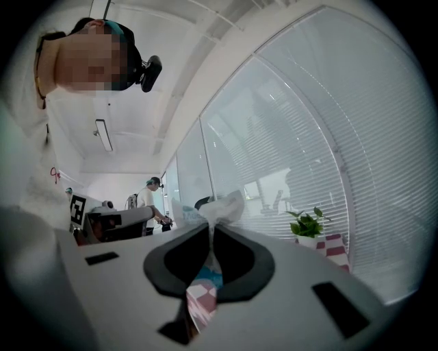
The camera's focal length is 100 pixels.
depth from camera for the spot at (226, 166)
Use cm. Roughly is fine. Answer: 104
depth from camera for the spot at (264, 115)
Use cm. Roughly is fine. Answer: 69
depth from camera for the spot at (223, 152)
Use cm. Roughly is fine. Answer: 106
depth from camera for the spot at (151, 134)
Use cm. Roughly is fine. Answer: 281
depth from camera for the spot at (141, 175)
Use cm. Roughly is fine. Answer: 333
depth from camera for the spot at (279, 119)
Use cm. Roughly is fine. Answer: 61
